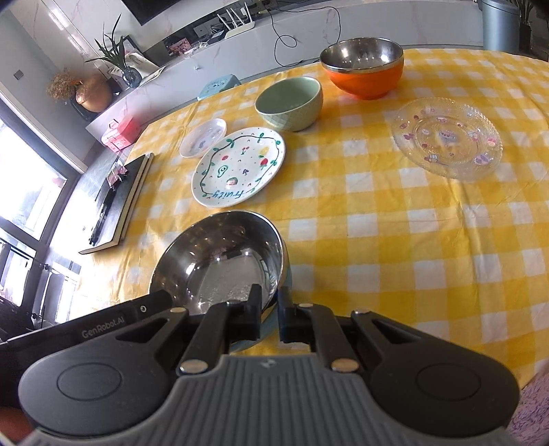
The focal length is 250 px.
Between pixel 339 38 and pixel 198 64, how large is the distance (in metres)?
0.868

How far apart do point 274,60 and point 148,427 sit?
1633mm

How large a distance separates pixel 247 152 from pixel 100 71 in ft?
7.145

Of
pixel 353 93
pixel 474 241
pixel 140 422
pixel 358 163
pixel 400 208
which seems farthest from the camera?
pixel 353 93

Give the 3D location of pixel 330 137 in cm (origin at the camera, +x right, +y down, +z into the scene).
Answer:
(8.0, -12.4, 31.9)

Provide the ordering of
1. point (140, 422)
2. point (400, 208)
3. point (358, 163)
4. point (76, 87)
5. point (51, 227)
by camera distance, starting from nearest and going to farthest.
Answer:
1. point (140, 422)
2. point (400, 208)
3. point (358, 163)
4. point (76, 87)
5. point (51, 227)

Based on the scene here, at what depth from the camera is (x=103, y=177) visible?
1637 mm

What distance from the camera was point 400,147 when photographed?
26.9 cm

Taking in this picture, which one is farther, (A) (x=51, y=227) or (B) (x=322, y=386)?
(A) (x=51, y=227)

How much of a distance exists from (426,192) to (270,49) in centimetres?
142.4

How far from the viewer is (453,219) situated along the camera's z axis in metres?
0.206

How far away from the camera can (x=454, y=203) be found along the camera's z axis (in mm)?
212

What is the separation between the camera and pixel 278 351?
0.217 meters

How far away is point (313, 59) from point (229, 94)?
108.1 centimetres

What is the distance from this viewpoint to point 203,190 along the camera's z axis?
350 millimetres

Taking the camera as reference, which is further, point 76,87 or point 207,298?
point 76,87

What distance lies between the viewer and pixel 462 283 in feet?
0.579

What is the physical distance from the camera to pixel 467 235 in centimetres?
19.2

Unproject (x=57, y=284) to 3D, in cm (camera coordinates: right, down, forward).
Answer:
(-169.2, 42.9, 148.8)

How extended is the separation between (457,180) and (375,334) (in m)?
0.242

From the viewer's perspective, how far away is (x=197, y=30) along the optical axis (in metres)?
1.307

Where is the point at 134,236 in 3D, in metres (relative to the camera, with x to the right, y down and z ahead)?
(-0.223, 0.009, 0.383)
